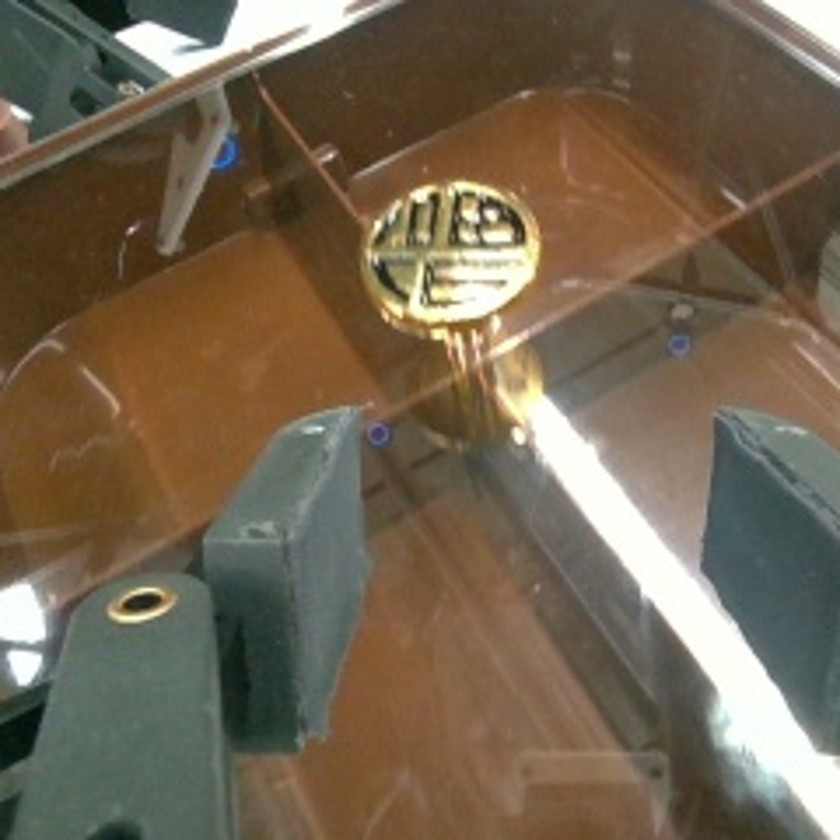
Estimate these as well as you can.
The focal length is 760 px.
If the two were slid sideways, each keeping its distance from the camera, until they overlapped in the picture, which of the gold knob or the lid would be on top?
the gold knob
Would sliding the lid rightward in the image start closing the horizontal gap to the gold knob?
yes
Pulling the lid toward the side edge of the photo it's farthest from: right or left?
right
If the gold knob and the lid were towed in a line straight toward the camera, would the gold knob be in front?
yes
